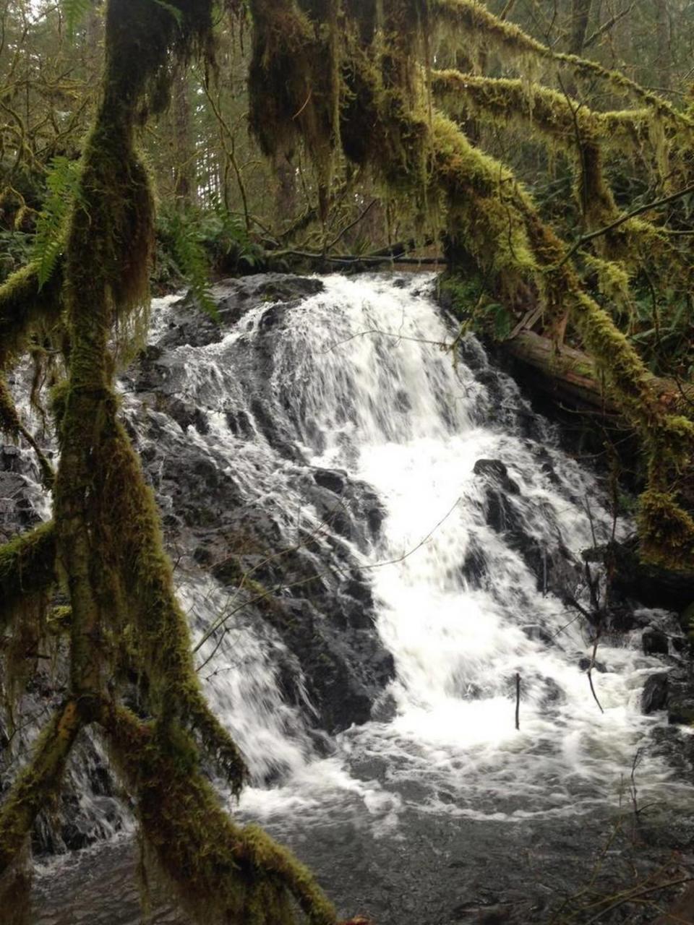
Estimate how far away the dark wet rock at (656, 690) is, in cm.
749.2
